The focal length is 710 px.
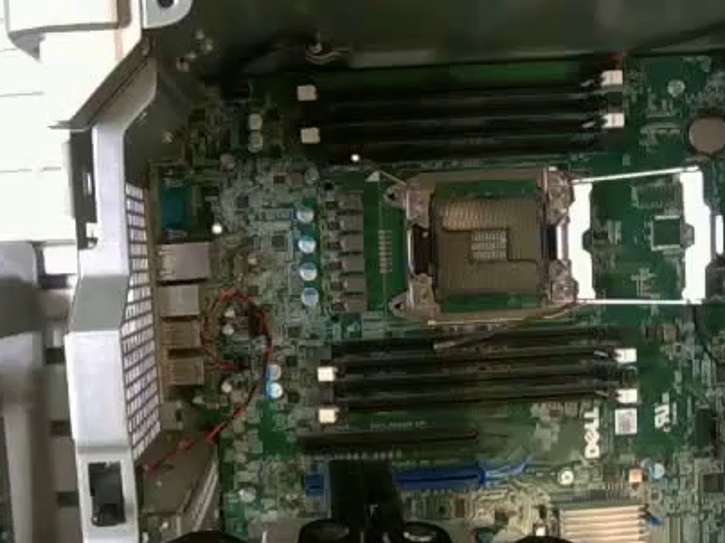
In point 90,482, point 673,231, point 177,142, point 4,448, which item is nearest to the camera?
point 90,482

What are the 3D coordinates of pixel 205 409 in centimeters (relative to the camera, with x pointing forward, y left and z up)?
(35.3, 8.0, -7.0)

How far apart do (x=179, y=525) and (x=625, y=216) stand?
0.261 metres

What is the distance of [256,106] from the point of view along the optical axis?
35.2 centimetres

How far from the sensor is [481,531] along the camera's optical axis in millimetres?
367

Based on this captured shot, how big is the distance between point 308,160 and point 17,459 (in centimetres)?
22.1

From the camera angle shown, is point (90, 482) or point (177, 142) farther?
point (177, 142)

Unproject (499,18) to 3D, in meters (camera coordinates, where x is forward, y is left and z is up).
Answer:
(0.302, -0.056, 0.105)

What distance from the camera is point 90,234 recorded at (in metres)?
0.216

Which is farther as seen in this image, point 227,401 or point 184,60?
point 227,401

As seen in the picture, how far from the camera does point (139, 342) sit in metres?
0.277

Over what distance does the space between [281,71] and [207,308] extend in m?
0.122

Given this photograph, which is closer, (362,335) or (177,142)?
(177,142)

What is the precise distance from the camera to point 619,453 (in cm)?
37.2

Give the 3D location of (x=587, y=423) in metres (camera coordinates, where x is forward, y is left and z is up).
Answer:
(0.370, -0.115, -0.078)

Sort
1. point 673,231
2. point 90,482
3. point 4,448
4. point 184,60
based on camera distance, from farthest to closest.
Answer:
point 673,231
point 4,448
point 184,60
point 90,482

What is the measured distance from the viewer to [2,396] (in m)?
0.359

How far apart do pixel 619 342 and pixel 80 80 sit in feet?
0.930

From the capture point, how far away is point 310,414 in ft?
1.175

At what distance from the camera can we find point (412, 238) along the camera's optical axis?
0.357 metres

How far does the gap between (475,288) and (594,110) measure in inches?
4.11

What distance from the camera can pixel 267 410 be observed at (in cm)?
35.7

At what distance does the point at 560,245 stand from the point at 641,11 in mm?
112
